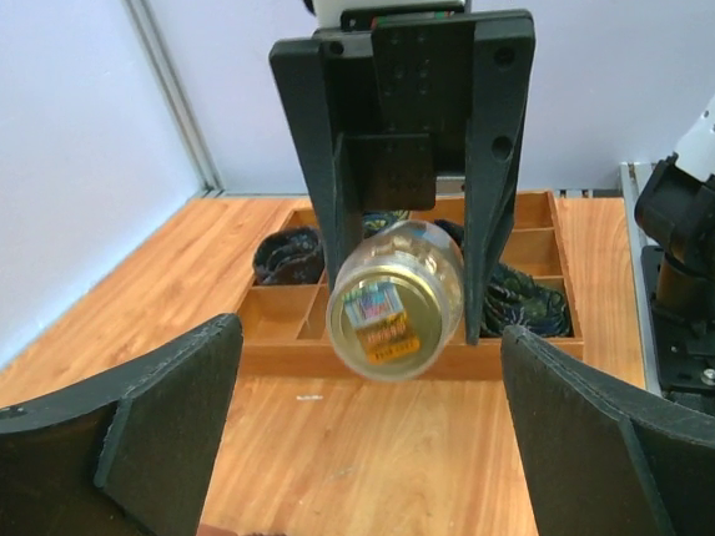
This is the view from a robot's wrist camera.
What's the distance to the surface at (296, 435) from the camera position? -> In camera coordinates, the surface at (296, 435) has a depth of 44.0 centimetres.
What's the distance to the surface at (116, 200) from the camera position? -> In camera coordinates, the surface at (116, 200) has a depth of 78.8 centimetres.
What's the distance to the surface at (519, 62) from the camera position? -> In camera coordinates, the surface at (519, 62) has a depth of 17.2 centimetres.
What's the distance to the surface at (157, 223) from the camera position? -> In camera coordinates, the surface at (157, 223) has a depth of 86.4 centimetres.
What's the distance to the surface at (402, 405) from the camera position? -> In camera coordinates, the surface at (402, 405) has a depth of 44.2 centimetres.
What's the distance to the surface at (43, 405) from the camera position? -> In camera coordinates, the surface at (43, 405) has a depth of 7.9 centimetres.
